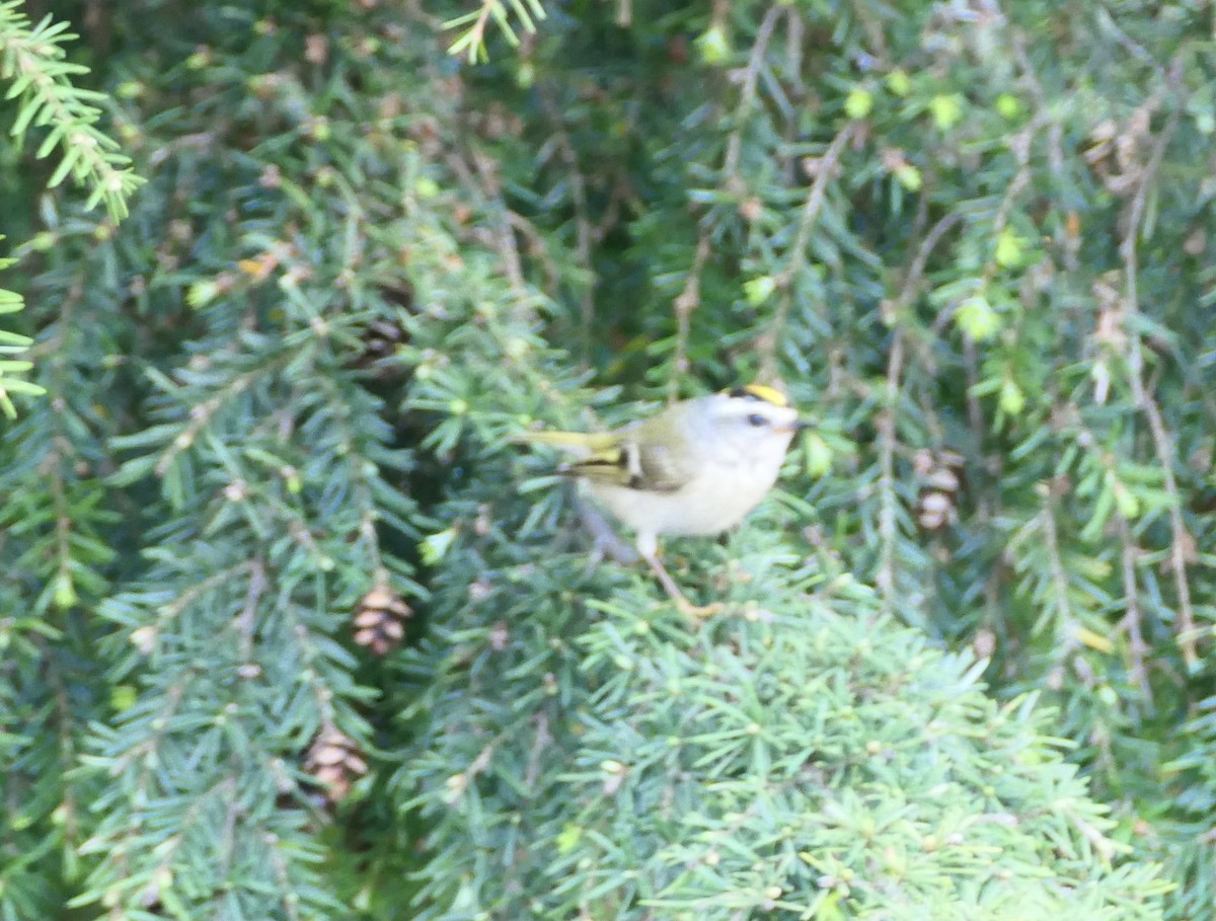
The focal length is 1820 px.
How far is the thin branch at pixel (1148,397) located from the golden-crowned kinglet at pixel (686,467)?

~15.3 centimetres

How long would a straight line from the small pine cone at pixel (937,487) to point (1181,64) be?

~14.2 centimetres

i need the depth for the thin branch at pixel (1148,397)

~54.0 centimetres

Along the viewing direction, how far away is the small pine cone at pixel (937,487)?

~55.4 centimetres

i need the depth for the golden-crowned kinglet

~61.1 centimetres

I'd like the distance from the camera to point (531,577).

~53.0 centimetres

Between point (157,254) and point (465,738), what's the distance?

~17.4 centimetres

